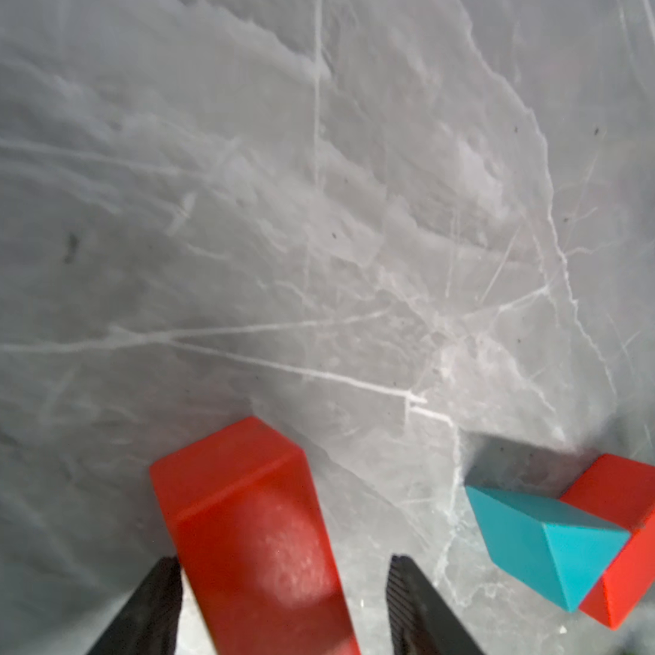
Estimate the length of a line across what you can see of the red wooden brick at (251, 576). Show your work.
Real span ≈ 2.8 cm
Edge pixels: (196, 596), (330, 548)
Apparent span = √((330 − 196)² + (596 − 548)²) = 142 px
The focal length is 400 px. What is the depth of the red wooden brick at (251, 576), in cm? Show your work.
Depth = focal length × real span / apparent span = 400 × 2.8 / 142 = 7.9 cm
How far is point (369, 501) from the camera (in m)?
0.128
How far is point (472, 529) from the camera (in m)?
0.151
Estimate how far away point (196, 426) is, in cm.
10.2
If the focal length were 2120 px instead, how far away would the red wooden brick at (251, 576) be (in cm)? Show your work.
Depth = focal length × real span / apparent span = 2120 × 2.8 / 142 = 41.8 cm
